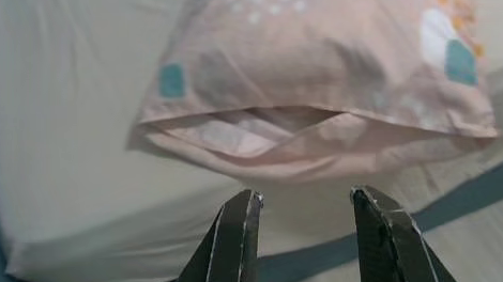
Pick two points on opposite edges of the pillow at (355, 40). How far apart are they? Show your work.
Actual span: about 37.2 cm
Endpoints: (172, 40), (475, 40)
Span in the image = 475 - 172 = 303 px
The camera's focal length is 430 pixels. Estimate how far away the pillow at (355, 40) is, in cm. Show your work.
Depth = focal length * actual span / span in the image = 430 * 37.2 / 303 = 52.8 cm
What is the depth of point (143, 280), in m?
0.617
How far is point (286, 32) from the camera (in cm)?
49.2
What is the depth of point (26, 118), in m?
0.618
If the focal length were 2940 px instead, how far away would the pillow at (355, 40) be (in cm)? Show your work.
Depth = focal length * actual span / span in the image = 2940 * 37.2 / 303 = 361.0 cm
